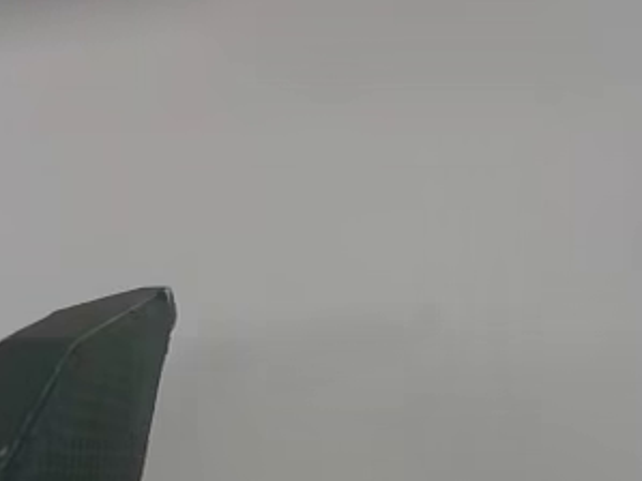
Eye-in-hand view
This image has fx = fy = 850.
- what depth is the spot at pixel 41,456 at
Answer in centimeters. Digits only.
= 6.8
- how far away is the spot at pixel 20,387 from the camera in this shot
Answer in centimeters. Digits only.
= 7.0
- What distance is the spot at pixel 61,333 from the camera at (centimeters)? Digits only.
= 7.8
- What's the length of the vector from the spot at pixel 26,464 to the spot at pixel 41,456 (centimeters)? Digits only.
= 0.2
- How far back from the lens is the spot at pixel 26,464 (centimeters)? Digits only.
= 6.6
